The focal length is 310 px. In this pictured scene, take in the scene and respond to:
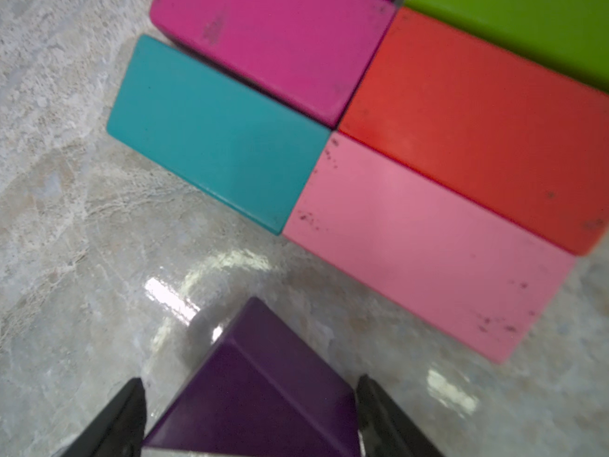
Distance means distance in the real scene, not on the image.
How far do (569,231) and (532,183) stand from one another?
0.013 meters

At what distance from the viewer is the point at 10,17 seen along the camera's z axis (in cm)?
9.9

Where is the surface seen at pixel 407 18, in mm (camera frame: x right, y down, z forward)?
(24, -47, 78)

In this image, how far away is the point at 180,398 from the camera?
8.1 centimetres

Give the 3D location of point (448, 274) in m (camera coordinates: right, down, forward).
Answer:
(0.034, 0.010, 0.084)

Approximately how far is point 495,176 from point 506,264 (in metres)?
0.020

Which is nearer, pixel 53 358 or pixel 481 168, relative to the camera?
pixel 481 168

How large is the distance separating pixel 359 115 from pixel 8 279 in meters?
0.145

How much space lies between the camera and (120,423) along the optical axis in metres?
0.072

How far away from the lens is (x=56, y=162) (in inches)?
4.09

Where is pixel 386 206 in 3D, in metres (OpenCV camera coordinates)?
(0.020, -0.005, 0.083)

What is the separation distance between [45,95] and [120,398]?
103 mm

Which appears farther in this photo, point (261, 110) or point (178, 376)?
point (178, 376)

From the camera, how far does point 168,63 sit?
82 millimetres

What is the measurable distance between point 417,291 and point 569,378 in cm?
5.2

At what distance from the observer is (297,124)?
82 mm

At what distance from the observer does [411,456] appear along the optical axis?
70 mm

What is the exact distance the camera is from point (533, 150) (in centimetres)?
7.9

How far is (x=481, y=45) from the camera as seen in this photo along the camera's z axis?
0.077 meters

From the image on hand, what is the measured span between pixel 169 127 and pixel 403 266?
73mm

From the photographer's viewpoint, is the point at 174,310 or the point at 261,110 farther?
the point at 174,310
